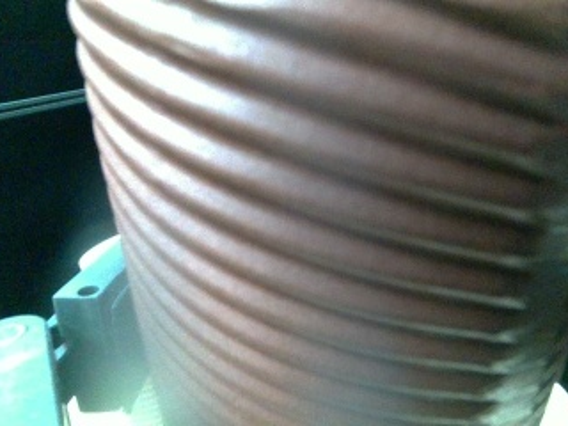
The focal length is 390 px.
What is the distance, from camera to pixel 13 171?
1077 mm

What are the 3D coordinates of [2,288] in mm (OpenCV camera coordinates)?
(-754, 203, 1060)

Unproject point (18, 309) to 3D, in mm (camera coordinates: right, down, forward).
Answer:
(-730, 267, 1086)

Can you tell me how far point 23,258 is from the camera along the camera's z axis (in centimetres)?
110.1

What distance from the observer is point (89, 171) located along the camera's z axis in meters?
1.23

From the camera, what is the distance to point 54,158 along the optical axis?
3.782ft

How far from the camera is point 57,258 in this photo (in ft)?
3.82

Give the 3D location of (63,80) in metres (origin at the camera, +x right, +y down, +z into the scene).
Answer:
(-0.651, -0.390, 1.158)

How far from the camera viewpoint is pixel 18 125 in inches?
42.49

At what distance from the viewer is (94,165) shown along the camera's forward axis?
49.02 inches

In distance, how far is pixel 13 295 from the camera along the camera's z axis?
1.08 meters

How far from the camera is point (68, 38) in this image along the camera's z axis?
1156 millimetres
